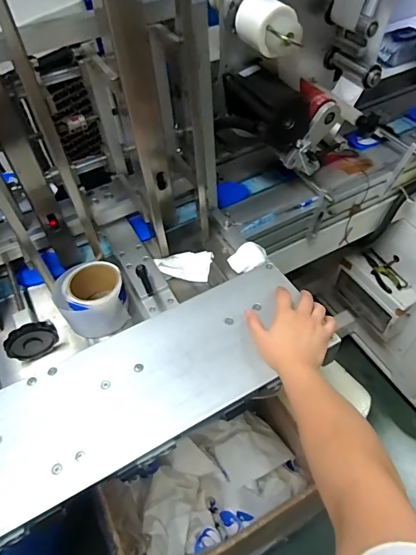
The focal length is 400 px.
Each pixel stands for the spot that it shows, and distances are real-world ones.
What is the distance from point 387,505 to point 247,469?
0.917 meters

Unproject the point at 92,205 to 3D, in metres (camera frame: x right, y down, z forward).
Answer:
(-0.219, -0.136, 0.766)

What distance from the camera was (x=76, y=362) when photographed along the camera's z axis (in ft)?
1.946

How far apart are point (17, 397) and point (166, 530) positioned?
2.374ft

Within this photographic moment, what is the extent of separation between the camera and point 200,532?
3.562 feet

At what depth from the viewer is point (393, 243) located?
3.678 feet

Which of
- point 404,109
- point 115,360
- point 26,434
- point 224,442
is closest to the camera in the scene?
point 26,434

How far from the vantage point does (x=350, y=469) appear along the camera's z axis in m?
0.337

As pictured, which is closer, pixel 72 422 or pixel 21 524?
pixel 21 524

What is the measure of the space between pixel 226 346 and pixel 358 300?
2.788 ft

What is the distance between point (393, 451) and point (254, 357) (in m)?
1.102

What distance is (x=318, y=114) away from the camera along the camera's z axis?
2.390 ft

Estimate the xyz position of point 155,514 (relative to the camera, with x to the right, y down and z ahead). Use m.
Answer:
(-0.141, 0.634, 1.083)

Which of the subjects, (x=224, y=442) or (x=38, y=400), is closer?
(x=38, y=400)

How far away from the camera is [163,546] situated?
1053 mm

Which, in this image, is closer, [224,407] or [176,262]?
[224,407]

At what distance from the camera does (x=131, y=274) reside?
2.276 feet

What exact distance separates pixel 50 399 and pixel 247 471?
2.542 feet

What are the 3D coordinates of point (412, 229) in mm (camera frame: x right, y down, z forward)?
(531, -124, 1044)

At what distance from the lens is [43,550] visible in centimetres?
102.8

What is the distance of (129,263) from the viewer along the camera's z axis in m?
0.696

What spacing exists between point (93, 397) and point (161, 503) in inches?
28.53

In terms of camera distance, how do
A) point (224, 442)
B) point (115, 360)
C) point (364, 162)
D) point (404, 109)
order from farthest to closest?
1. point (224, 442)
2. point (404, 109)
3. point (364, 162)
4. point (115, 360)
